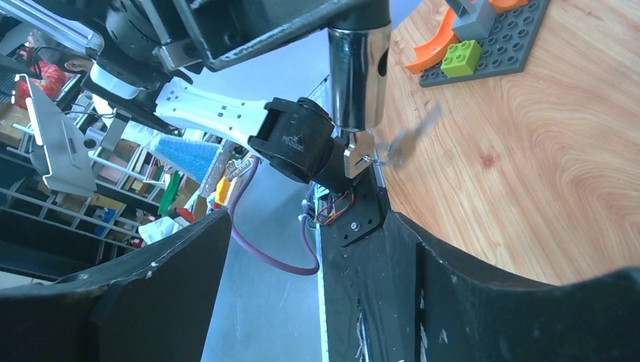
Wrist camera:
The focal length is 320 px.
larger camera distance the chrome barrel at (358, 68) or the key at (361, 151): The key
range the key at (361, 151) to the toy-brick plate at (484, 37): 19 cm
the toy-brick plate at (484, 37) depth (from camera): 36 cm
